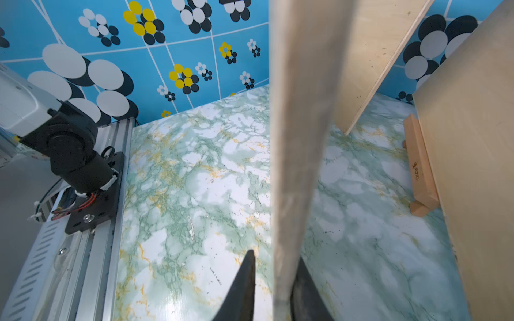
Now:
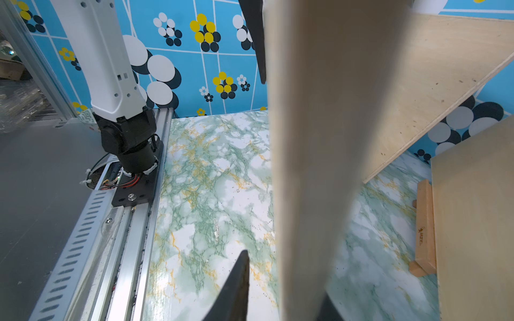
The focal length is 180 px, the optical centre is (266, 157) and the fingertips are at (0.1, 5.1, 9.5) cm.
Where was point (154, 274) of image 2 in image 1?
[121, 296]
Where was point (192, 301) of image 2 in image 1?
[169, 315]
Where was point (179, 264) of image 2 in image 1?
[150, 277]
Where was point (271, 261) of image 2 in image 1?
[257, 245]
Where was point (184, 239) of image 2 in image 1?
[155, 248]
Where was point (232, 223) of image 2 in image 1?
[209, 216]
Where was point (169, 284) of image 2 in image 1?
[140, 303]
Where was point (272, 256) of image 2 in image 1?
[258, 239]
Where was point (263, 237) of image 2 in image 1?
[246, 221]
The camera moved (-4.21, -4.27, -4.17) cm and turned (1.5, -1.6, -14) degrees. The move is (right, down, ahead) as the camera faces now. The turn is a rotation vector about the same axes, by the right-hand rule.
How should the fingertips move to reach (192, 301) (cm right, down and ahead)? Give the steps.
Match in image 1: (169, 315)
Lens distortion: small
Corrected for the turn = (169, 315) rotated by (-1.5, 1.6, 14) degrees = (138, 293)
Disparity in x = 138 − 192 = -54 px
Pixels from centre = 138 − 266 = -128 px
Depth = (focal length × move right − pixels from centre × move ahead) / disparity = (180 × (-4.21) − (-128) × (-4.17)) / (-54) = (-757.8 − 533.76) / (-54) = -1291.56 / (-54) = 23.9 cm
Right of the camera ≈ -10.0 cm
Down from the camera ≈ 18.0 cm
Offset = (right, down, depth) − fingertips = (-10.0, 18.0, 23.9) − (0.1, 5.1, 9.5) = (-10.1, 12.9, 14.4) cm
Would closing now pinch that exact spot? no
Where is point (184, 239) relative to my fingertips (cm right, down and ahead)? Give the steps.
Match in image 1: (155, 248)
Lens distortion: small
Corrected for the turn = (155, 248) rotated by (-1.5, 1.6, 14) degrees = (142, 223)
Disparity in x = 142 − 184 = -42 px
Pixels from centre = 142 − 266 = -124 px
Depth = (focal length × move right − pixels from centre × move ahead) / disparity = (180 × (-4.21) − (-124) × (-4.17)) / (-42) = (-757.8 − 517.08) / (-42) = -1274.88 / (-42) = 30.4 cm
Right of the camera ≈ -14.0 cm
Down from the camera ≈ 13.1 cm
Offset = (right, down, depth) − fingertips = (-14.0, 13.1, 30.4) − (0.1, 5.1, 9.5) = (-14.1, 8.0, 20.9) cm
Would closing now pinch that exact spot? no
